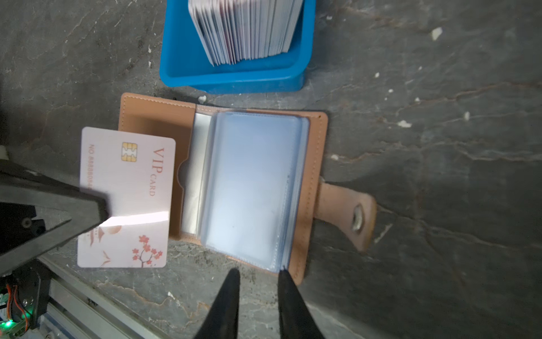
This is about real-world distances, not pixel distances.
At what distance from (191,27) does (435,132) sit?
0.532 ft

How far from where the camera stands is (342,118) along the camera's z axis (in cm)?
12.2

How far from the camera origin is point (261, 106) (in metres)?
0.144

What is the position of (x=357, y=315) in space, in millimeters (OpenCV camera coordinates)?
(59, 83, 115)

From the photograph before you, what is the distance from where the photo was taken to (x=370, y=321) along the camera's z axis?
0.113 metres

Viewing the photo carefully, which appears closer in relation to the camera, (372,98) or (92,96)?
(372,98)

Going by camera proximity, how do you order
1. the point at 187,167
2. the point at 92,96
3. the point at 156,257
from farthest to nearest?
the point at 92,96
the point at 187,167
the point at 156,257

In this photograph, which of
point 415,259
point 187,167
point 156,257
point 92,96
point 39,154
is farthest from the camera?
point 39,154

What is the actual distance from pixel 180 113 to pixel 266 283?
5.39 inches

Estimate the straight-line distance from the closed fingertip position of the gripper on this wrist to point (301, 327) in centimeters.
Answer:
3.7

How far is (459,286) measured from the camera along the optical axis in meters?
0.098

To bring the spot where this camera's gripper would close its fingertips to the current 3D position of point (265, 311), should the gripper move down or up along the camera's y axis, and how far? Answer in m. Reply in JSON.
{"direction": "down", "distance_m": 0.045}

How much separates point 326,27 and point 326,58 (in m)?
0.019

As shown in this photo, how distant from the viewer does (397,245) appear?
109 millimetres

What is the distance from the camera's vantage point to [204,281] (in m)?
0.156

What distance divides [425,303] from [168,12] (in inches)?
8.70

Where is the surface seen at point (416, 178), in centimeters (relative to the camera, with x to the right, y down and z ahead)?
(8.8, 0.5, 10.6)

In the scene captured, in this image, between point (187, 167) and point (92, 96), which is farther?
point (92, 96)

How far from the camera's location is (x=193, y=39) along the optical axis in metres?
0.133

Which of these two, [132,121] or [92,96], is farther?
[92,96]

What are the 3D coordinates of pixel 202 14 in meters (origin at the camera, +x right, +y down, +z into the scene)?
(-0.032, -0.078, 0.103)

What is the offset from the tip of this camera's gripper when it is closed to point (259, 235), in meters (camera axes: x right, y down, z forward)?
(-0.002, -0.008, 0.037)

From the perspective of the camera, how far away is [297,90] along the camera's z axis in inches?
5.16

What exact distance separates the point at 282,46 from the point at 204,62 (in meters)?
0.060

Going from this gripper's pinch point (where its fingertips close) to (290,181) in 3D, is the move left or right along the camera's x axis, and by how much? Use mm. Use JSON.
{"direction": "right", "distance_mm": 19}

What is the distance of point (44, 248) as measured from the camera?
0.369ft

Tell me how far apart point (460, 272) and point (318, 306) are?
78 mm
